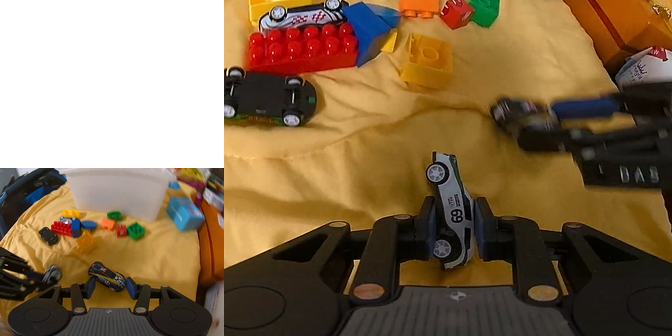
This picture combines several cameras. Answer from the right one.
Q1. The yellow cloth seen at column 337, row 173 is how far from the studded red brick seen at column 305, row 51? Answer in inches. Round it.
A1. 3

